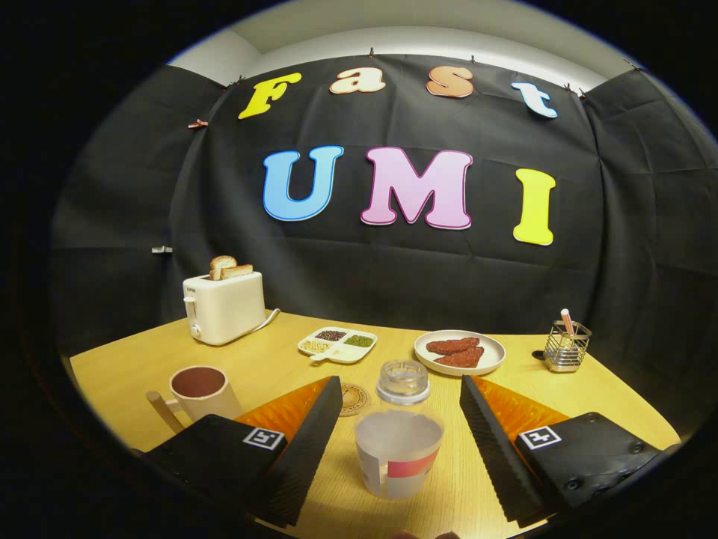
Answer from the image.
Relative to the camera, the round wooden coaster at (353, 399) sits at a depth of thirty centimetres.
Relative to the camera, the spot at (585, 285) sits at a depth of fifty-eight centimetres.
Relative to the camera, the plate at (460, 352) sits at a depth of forty-four centimetres.
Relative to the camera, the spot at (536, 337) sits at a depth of forty-nine centimetres.
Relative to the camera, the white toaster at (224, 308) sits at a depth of fifty centimetres.
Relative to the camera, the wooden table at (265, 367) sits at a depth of forty-one centimetres.
